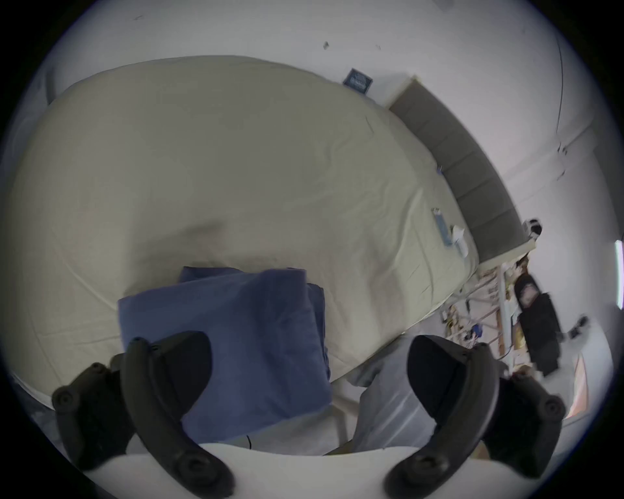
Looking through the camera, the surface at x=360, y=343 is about 262 millimeters away.
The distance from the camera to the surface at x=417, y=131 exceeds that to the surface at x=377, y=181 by 376 millimeters.
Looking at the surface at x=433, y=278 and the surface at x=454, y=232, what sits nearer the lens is the surface at x=433, y=278.
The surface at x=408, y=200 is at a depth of 480 millimeters.
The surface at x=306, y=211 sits 288 millimeters from the camera.
